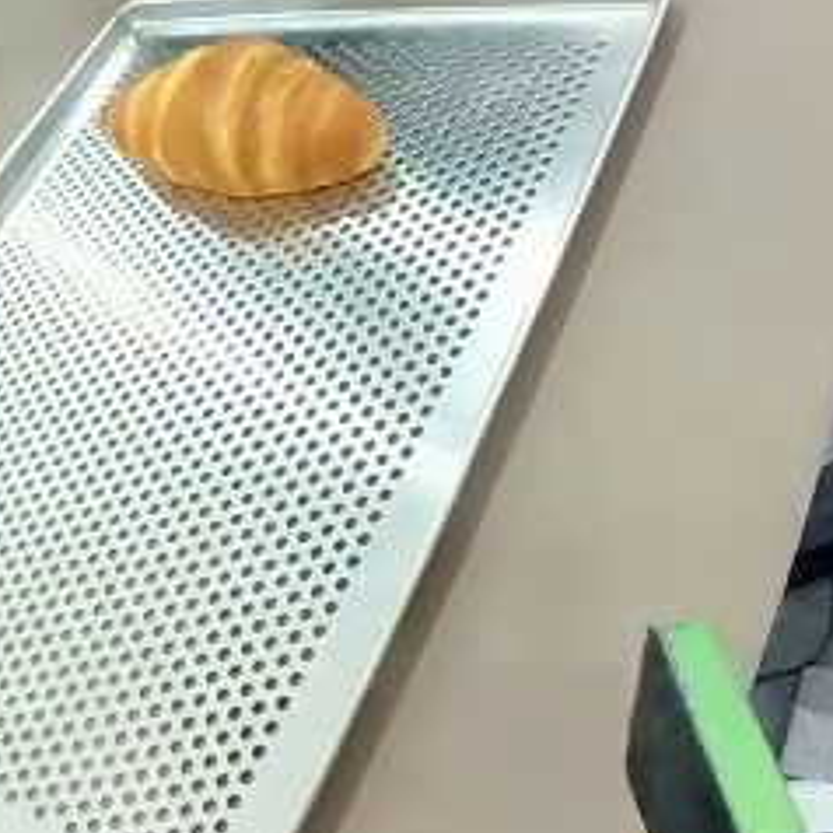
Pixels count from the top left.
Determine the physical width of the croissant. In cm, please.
6.6cm

